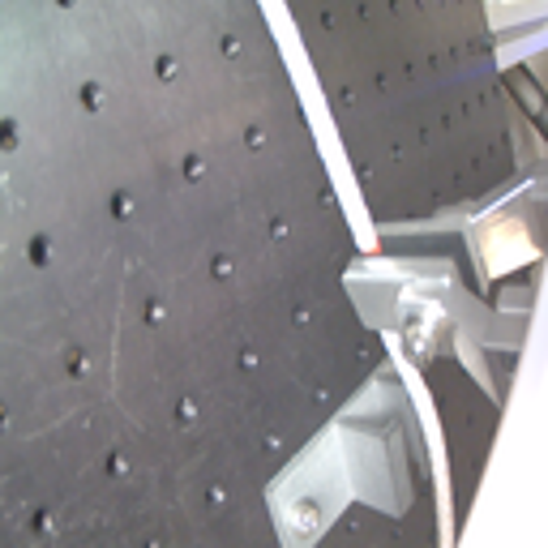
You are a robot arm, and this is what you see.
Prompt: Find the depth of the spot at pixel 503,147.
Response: The camera is 260 millimeters from the spot at pixel 503,147.

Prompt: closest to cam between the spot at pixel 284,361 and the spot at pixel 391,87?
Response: That's the spot at pixel 284,361.

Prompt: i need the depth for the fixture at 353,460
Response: Approximately 161 millimeters.

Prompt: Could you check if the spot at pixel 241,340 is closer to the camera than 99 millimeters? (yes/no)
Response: no

